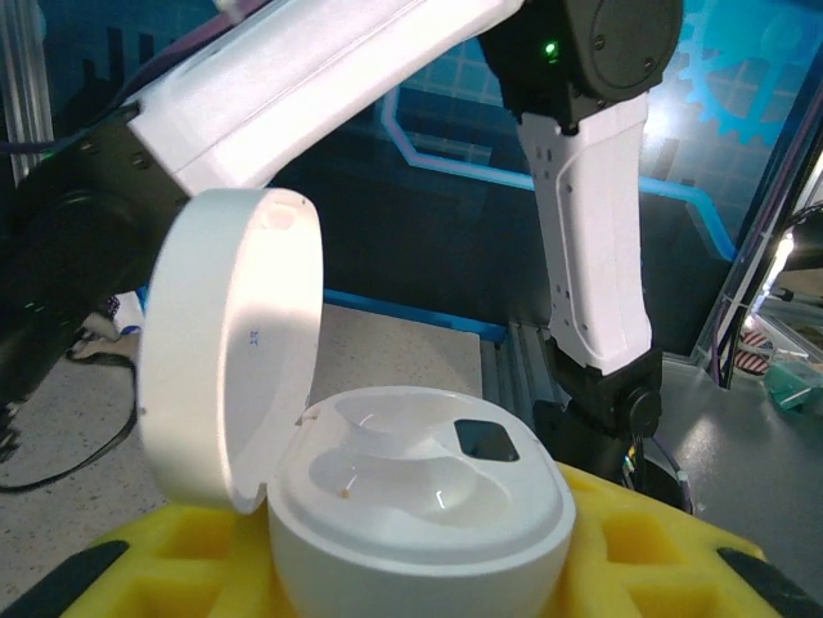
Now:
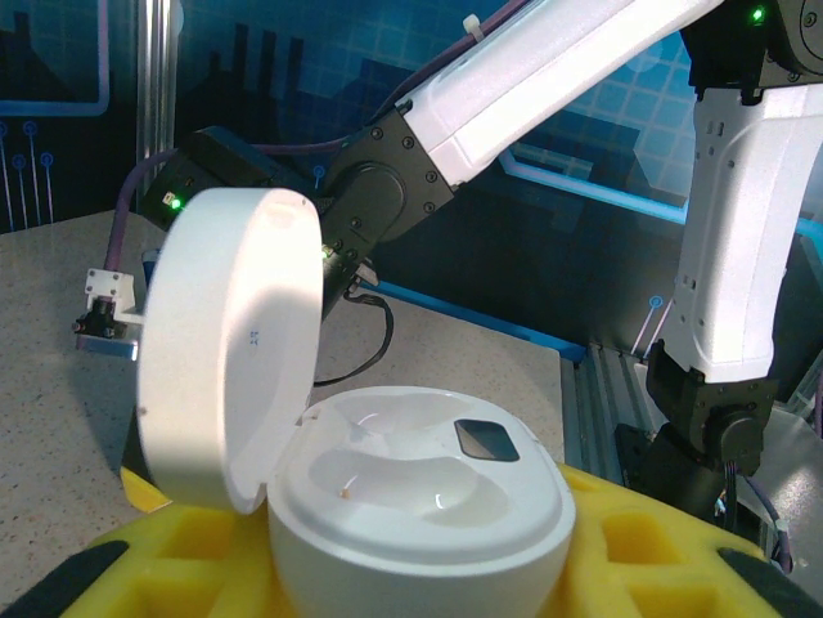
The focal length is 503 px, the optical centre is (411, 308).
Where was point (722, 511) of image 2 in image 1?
[631, 471]
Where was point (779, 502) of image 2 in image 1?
[681, 454]
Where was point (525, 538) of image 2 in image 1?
on the gripper
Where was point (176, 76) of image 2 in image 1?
[48, 87]
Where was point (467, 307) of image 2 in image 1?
[388, 300]
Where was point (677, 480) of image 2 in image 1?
[585, 452]
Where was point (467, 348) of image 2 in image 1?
[388, 343]
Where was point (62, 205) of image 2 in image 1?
out of view
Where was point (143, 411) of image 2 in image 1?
on the gripper
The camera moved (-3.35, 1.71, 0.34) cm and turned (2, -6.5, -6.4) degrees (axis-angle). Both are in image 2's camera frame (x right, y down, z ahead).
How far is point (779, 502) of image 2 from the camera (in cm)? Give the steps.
In image 1: (681, 454)
Lens distortion: small
Without the rotation = (681, 454) rotated by (-2, 6.5, 6.4) degrees = (742, 519)
Shift in x = 742 - 779 = -37 px
Pixels from centre = 742 - 411 = 331 px
Depth = (focal length * move right - pixels from centre * move ahead) / shift = (503 * (-3.35) - 331 * 0.34) / (-37) = (-1685.05 - 112.54) / (-37) = -1797.59 / (-37) = 48.6 cm
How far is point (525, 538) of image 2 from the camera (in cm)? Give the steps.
In image 1: it moves with the camera, so can't triangulate
Depth ≈ 5.3 cm
